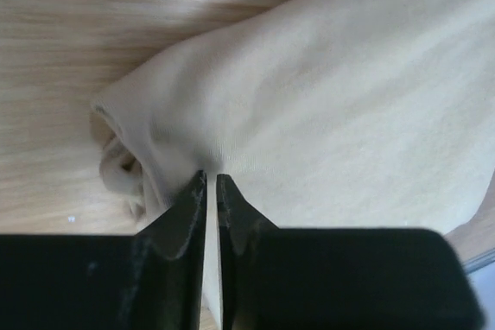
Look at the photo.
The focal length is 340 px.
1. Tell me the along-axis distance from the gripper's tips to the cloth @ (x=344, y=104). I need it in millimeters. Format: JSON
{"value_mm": 36}
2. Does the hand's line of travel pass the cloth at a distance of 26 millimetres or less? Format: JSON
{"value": false}
